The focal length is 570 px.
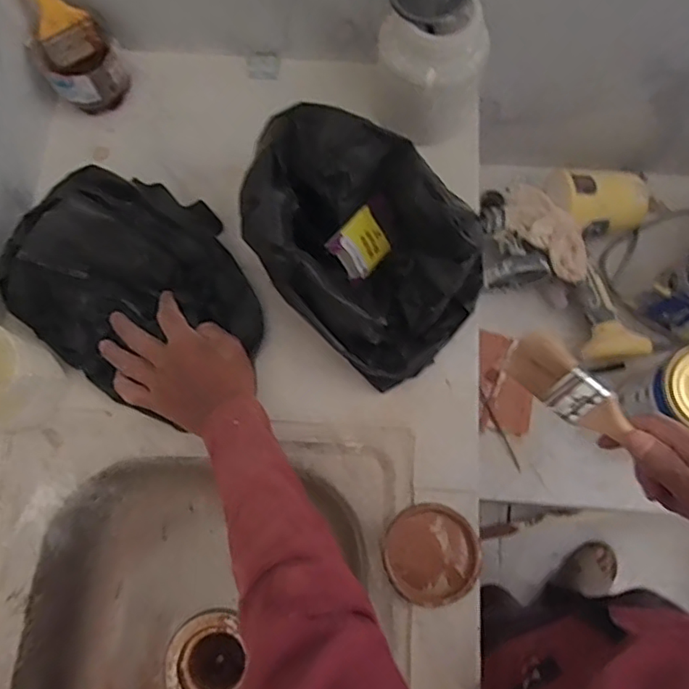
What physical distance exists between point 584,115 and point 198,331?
65.8 cm

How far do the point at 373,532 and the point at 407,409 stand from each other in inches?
4.92

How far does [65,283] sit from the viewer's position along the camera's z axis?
0.59 metres

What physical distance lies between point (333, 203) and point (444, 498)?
31.5 centimetres

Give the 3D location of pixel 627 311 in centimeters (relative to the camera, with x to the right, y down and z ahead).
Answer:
(39.5, -4.5, 79.2)

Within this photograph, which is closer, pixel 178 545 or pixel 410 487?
pixel 410 487

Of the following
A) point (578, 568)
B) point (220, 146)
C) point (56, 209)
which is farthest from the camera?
point (578, 568)

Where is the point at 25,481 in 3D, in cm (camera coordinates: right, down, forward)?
(-31.9, 13.8, 56.8)

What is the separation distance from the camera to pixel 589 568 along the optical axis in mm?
1314

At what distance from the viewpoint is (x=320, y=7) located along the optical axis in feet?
2.13

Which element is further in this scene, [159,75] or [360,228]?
[159,75]

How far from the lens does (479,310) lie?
0.81 m

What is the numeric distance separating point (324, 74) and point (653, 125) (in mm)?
473

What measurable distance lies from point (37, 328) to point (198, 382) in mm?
186

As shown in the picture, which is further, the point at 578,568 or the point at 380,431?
the point at 578,568

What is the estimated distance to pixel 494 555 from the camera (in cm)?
131.8

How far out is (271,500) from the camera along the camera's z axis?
44.1cm

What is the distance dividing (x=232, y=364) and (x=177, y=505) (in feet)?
0.79

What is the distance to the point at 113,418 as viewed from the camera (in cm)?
57.6

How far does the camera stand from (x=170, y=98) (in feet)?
2.24

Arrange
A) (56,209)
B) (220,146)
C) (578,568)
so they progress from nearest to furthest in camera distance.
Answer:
1. (56,209)
2. (220,146)
3. (578,568)

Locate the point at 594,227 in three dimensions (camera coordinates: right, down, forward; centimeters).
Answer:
(34.3, -16.0, 78.2)

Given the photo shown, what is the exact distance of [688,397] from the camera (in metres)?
0.64
